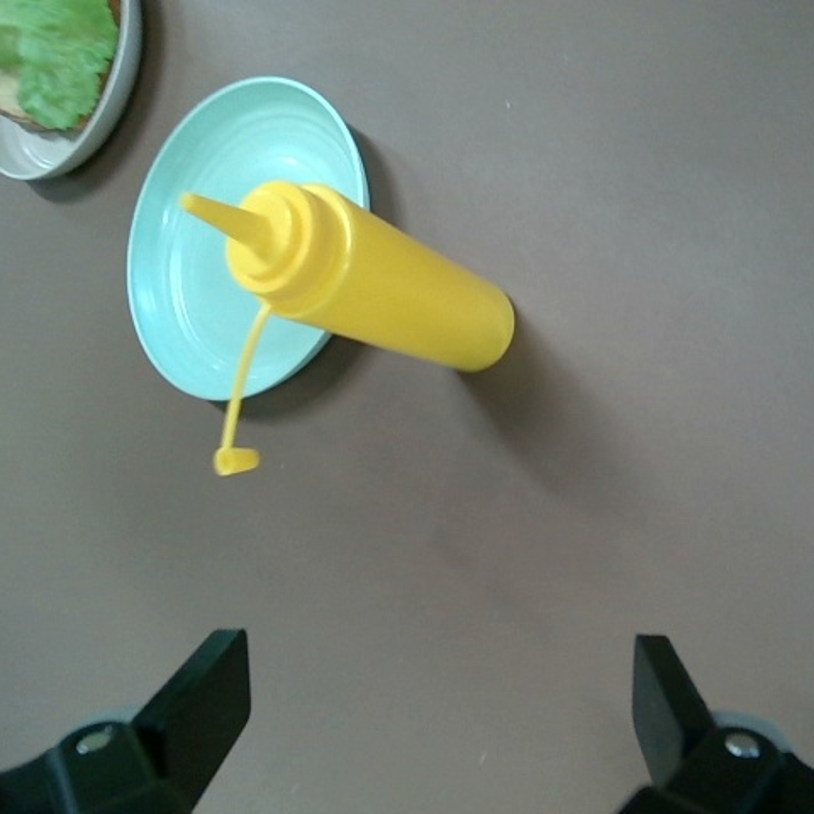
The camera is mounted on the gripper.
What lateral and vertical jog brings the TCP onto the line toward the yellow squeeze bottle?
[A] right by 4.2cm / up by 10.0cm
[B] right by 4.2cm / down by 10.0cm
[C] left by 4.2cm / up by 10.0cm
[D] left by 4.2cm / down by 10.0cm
C
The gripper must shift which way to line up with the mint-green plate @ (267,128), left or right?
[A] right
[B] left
B
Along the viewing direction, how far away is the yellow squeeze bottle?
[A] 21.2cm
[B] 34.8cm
A
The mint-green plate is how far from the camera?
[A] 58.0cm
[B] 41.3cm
B
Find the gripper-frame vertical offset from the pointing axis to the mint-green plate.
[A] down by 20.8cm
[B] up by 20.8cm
B
